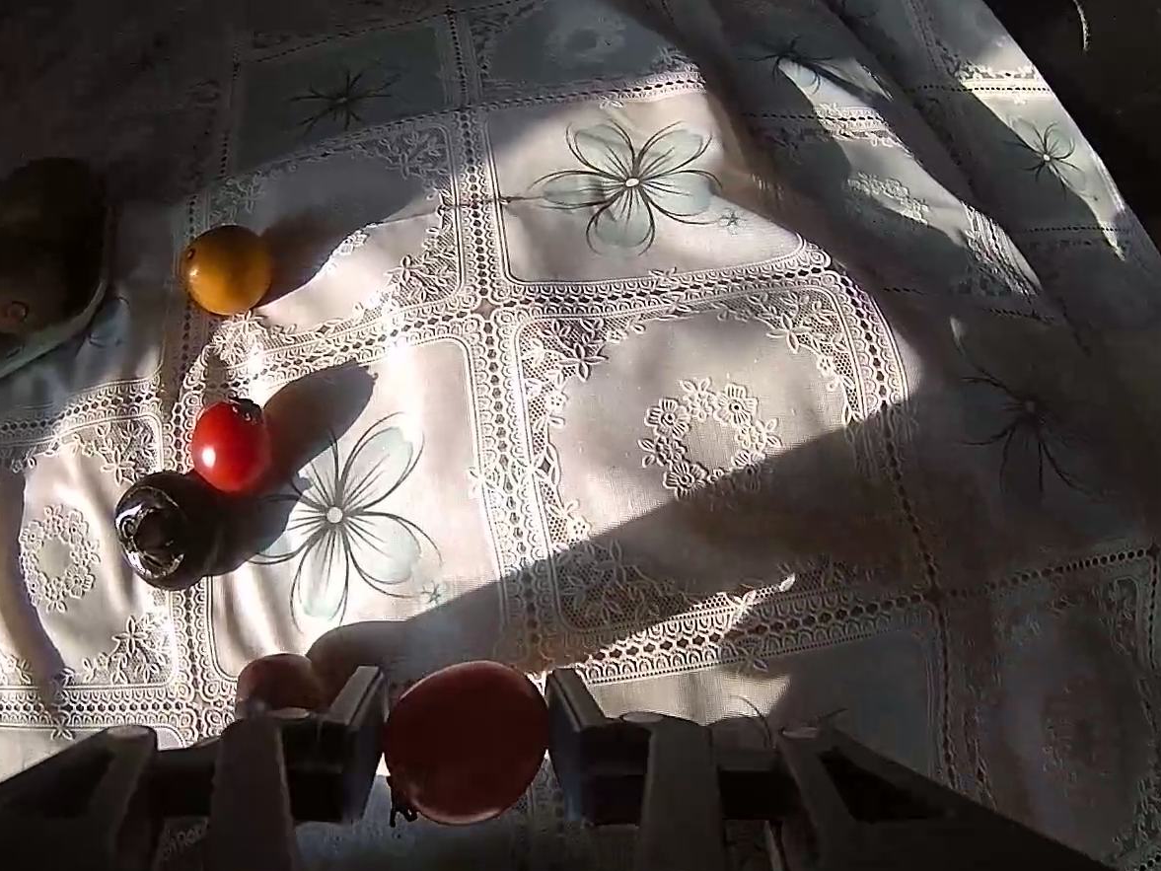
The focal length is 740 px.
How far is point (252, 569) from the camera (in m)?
0.265
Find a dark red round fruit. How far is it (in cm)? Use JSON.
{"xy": [467, 732], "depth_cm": 13.0}
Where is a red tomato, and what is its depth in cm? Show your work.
Pixel: (232, 443)
Endpoints: (231, 400), (231, 492)
Size in the image = 492 − 400 = 92 px
Physical size ≈ 3.3 cm
Depth = focal length × physical size ÷ size in the image = 740 × 3.3 ÷ 92 = 26.5 cm
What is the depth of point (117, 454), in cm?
27.9
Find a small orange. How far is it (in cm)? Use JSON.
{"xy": [226, 269], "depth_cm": 27.3}
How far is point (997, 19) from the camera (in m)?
0.376
